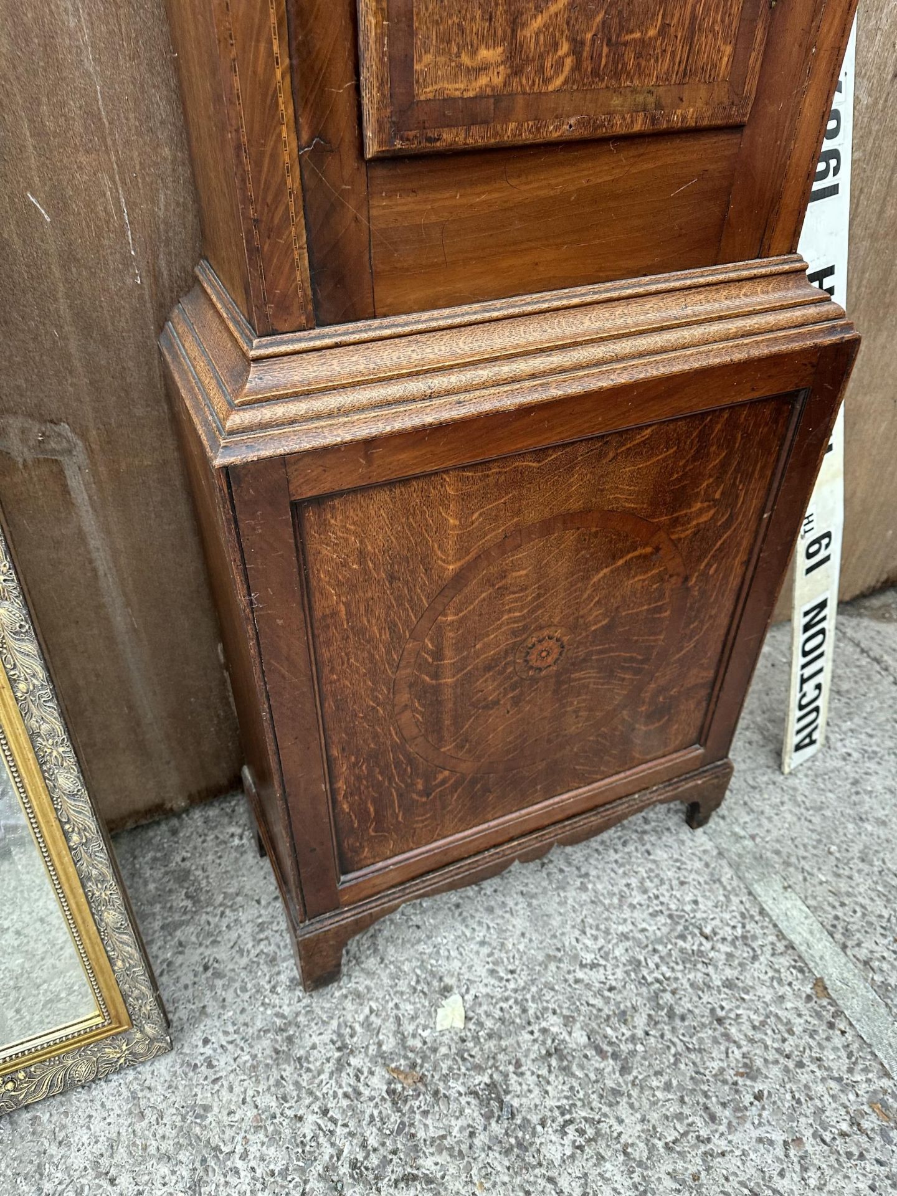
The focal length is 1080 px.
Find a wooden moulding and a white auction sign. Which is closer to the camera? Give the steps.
Wooden moulding: pixel (478, 354), depth ≈ 79.3 cm
White auction sign: pixel (830, 478), depth ≈ 124.0 cm
Comparison: 79.3 < 124.0
Closer to the camera: wooden moulding
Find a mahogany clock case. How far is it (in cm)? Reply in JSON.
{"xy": [498, 562], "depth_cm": 89.2}
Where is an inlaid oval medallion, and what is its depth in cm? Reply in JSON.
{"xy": [539, 640], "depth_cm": 96.8}
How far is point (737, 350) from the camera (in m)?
0.858
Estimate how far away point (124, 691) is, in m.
1.167
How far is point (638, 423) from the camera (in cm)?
85.7
